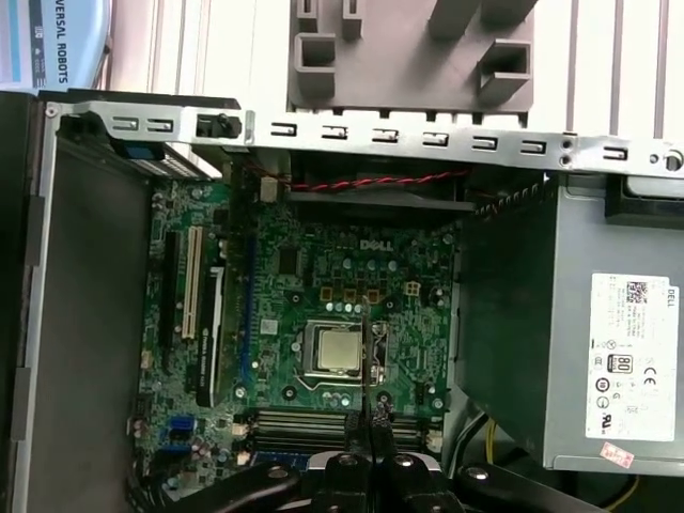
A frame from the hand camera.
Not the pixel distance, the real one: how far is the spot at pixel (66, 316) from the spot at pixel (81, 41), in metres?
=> ~0.219 metres
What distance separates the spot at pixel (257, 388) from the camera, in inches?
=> Looks like 13.2 inches.
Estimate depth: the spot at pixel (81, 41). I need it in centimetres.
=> I'd say 31.9 centimetres.
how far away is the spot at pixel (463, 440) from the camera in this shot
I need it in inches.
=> Estimated at 13.1 inches.
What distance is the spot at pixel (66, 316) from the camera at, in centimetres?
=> 24.1 centimetres or so.
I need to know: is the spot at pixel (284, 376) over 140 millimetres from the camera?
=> Yes.
